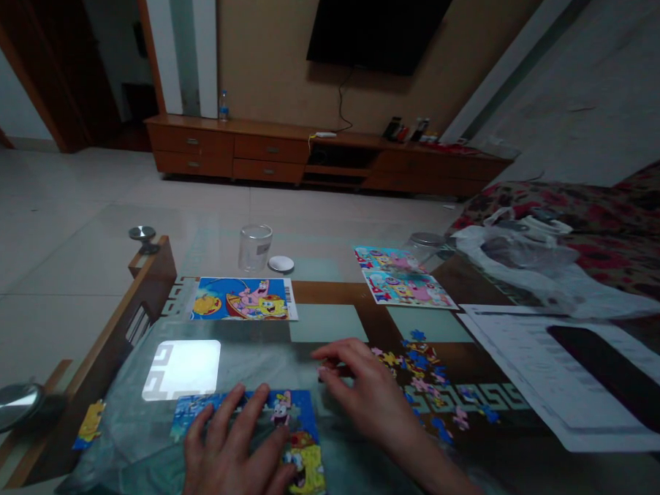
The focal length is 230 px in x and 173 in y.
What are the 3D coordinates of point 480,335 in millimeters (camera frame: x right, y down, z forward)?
(236, 190, 456)

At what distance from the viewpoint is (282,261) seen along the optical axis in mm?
447

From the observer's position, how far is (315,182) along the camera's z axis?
164.5 cm

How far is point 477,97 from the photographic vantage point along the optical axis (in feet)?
5.813

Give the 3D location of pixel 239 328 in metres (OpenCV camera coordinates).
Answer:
(-0.170, 0.207, 0.413)

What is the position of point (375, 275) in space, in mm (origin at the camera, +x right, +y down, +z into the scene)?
(88, 75, 512)

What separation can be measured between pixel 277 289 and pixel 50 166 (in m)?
2.103

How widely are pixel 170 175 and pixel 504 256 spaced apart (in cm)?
175.5

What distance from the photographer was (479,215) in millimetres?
1169

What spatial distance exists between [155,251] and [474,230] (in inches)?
32.35

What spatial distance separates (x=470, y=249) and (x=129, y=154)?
236.6 centimetres

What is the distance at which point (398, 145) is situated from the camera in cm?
180.7

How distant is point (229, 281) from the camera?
14.91 inches

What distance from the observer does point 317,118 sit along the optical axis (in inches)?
60.39

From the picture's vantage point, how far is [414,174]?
1.805 metres

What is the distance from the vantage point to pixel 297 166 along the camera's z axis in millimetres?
1504

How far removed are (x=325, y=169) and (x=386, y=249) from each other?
48.26 inches
